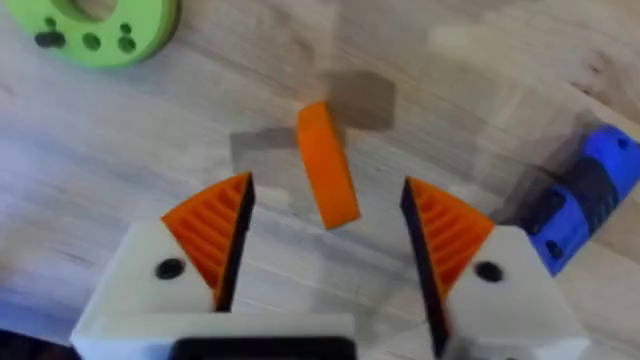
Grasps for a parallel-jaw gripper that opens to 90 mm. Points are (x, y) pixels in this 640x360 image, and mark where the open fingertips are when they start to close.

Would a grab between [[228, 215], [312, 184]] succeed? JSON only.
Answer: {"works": false, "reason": "finger_hits_object"}

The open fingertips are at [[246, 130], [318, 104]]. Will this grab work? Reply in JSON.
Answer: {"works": false, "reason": "misses"}

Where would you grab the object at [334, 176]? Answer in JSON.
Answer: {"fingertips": [[289, 178], [361, 152]]}

